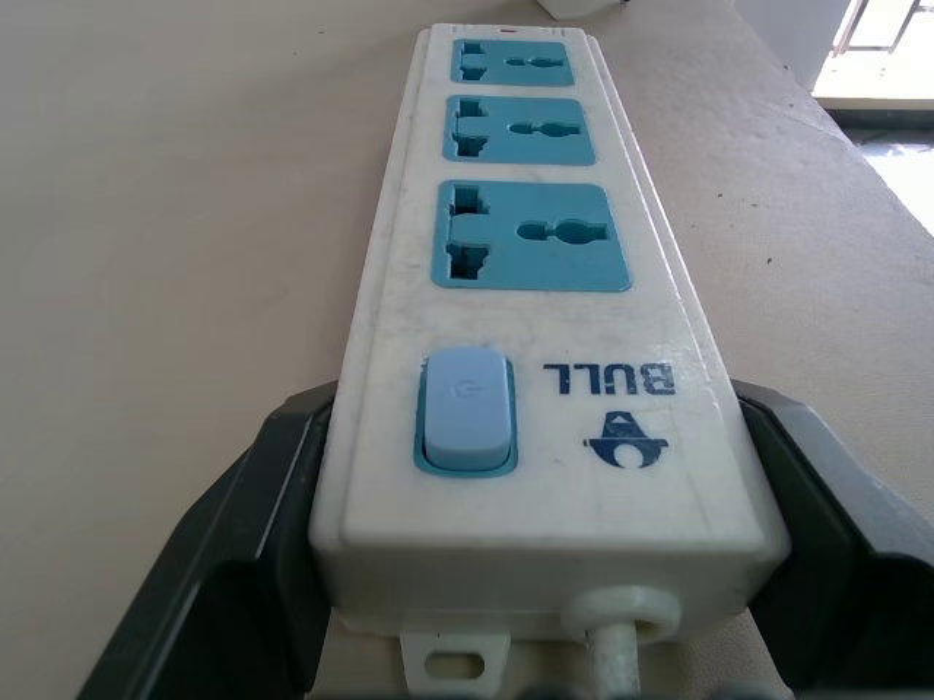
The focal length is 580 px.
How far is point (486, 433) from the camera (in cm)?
7.0
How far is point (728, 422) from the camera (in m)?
0.075
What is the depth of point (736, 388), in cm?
8.4
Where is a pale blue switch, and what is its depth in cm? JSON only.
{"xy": [469, 387], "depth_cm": 7.5}
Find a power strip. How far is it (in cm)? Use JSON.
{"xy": [543, 473], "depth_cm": 7.0}
